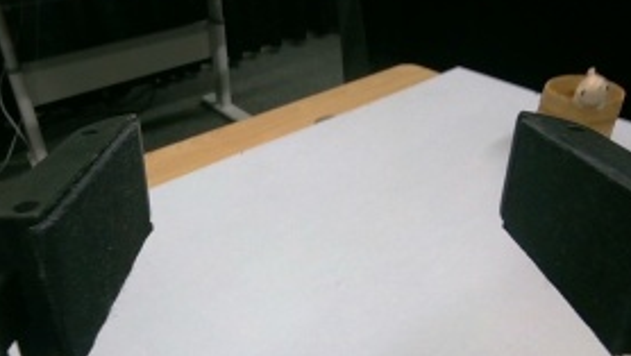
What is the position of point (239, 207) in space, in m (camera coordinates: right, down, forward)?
(-0.072, 0.027, 0.461)

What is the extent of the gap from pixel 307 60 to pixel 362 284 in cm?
240.1

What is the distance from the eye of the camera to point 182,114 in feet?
7.00

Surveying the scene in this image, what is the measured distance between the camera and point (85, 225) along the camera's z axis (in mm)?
82

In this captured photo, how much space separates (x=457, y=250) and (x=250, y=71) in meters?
2.25

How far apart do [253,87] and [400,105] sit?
1.79 m

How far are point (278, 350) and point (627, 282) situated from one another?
0.28 metres

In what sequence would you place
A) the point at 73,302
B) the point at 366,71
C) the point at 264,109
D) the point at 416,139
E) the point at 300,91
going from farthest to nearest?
the point at 300,91 → the point at 264,109 → the point at 366,71 → the point at 416,139 → the point at 73,302

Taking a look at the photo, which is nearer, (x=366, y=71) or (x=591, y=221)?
(x=591, y=221)

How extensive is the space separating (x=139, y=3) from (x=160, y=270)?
202.9cm

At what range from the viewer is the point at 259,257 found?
0.41 m

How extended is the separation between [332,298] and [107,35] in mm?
2054

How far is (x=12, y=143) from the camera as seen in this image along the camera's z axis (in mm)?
1744

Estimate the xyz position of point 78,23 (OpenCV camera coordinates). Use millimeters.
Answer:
(-977, -636, 1964)

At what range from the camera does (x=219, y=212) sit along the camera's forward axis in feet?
1.49

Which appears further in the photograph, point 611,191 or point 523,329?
point 523,329

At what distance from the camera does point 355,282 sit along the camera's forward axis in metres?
0.38

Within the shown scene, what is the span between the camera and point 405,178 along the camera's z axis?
1.661ft

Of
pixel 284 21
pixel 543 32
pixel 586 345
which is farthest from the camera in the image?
pixel 284 21

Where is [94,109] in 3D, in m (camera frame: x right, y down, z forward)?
(-0.998, -0.307, 2.167)

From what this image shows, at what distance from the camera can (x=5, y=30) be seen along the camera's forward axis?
143.2cm

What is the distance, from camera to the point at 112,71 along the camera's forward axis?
1.79 m

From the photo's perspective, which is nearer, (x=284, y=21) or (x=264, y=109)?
(x=264, y=109)
